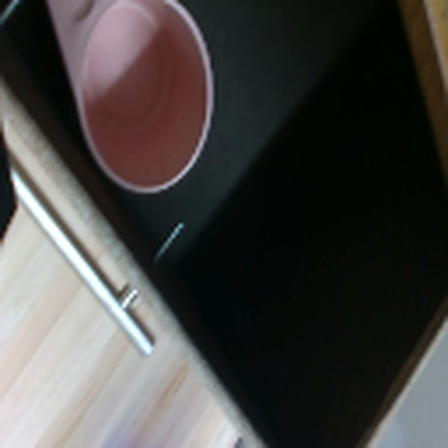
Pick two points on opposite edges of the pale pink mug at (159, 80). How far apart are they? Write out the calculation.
True span ≈ 8.0 cm
Endpoints: (79, 102), (207, 67)
Apparent span = √((207 - 79)² + (102 - 67)²) = 133 px
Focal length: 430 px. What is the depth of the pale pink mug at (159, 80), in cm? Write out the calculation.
Distance from the camera = focal length × true span / apparent span = 430 × 8.0 / 133 = 25.9 cm
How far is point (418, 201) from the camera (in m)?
0.323
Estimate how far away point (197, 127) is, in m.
0.273
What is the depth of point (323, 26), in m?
0.366
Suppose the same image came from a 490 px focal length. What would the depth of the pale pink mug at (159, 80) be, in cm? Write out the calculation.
Distance from the camera = focal length × true span / apparent span = 490 × 8.0 / 133 = 29.5 cm
